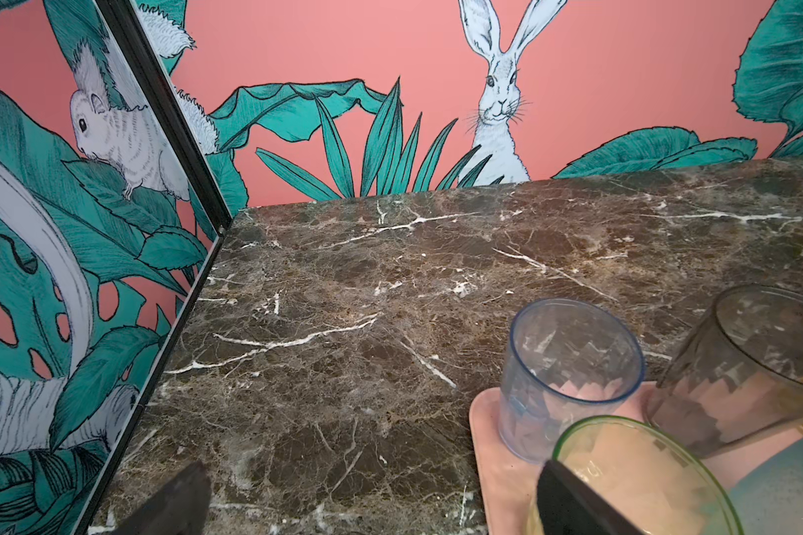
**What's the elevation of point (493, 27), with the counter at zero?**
22.5 centimeters

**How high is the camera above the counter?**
35.2 centimeters

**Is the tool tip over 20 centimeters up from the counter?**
Yes

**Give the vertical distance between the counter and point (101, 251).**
11.5 centimeters

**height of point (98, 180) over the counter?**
17.3 centimeters

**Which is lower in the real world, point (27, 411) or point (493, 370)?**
Point (493, 370)

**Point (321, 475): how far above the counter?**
0.0 centimeters

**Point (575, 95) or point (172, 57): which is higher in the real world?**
Point (172, 57)

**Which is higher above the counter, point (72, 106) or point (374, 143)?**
Point (72, 106)

